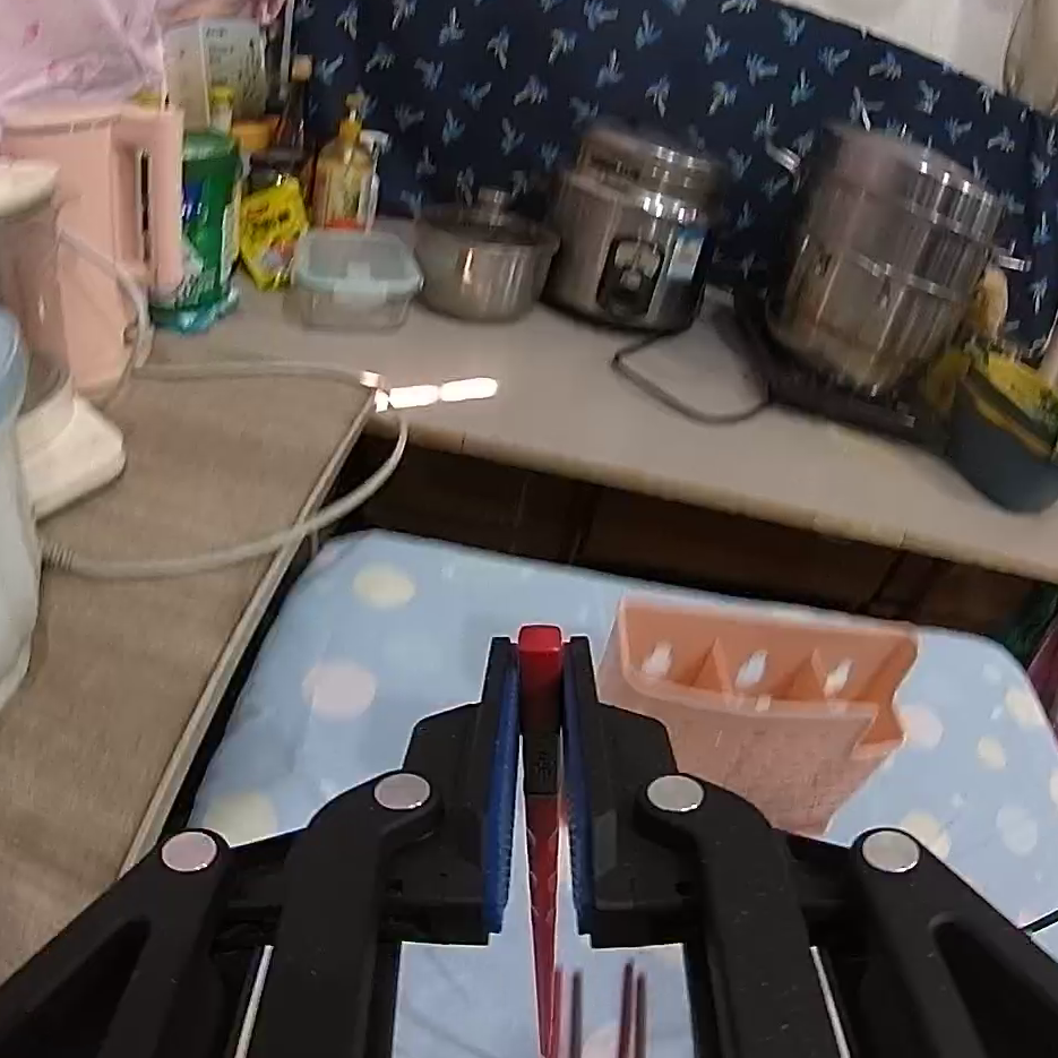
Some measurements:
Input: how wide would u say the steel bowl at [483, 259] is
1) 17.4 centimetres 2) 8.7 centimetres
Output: 1) 17.4 centimetres
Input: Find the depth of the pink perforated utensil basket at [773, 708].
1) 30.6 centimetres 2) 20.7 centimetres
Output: 1) 30.6 centimetres
